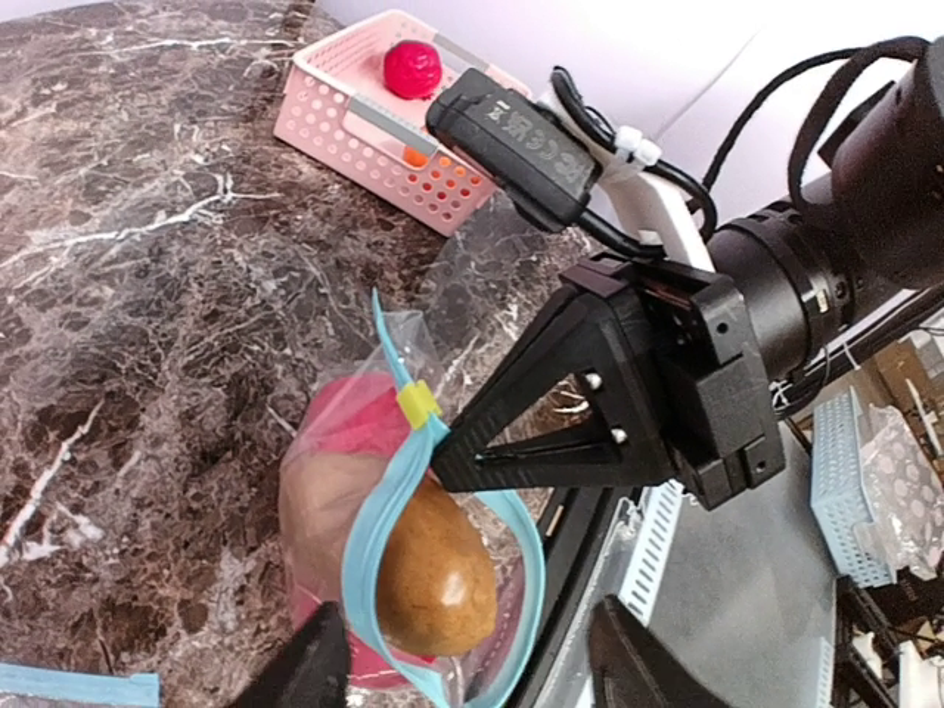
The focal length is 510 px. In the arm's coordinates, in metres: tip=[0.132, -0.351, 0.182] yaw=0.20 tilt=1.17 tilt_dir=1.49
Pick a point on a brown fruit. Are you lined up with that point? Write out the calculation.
Brown fruit: at (437, 596)
Spot straight below the gripper: (367, 642)
Gap right in the image ≈ 0.017 m
Gap up in the image ≈ 0.015 m
Image right, in the arm's axes = (cos(yaw), sin(yaw)) = (cos(0.20), sin(0.20)) = (0.980, 0.199)
Image up, in the arm's axes = (-sin(yaw), cos(yaw)) = (-0.199, 0.980)
Move = gap right × image right + gap up × image up = 0.017 × (0.980, 0.199) + 0.015 × (-0.199, 0.980) = (0.014, 0.018) m
Target = tip + move = (0.132, -0.351) + (0.014, 0.018) = (0.146, -0.333) m
Length of the move = √(0.014² + 0.018²) = 0.023 m
Lined up (within 0.02 m)? 0.023 ≥ 0.02, so no
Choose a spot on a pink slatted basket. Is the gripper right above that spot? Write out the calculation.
Pink slatted basket: at (339, 114)
Spot straight below the gripper: (367, 642)
Gap right in the image ≈ -0.048 m
Gap up in the image ≈ 0.373 m
Image right, in the arm's axes = (cos(yaw), sin(yaw)) = (cos(0.20), sin(0.20)) = (0.980, 0.199)
Image up, in the arm's axes = (-sin(yaw), cos(yaw)) = (-0.199, 0.980)
Move = gap right × image right + gap up × image up = -0.048 × (0.980, 0.199) + 0.373 × (-0.199, 0.980) = (-0.121, 0.356) m
Target = tip + move = (0.132, -0.351) + (-0.121, 0.356) = (0.011, 0.005) m
Length of the move = √((-0.121)² + 0.356²) = 0.376 m
Lined up (within 0.02 m)? 0.376 ≥ 0.02, so no
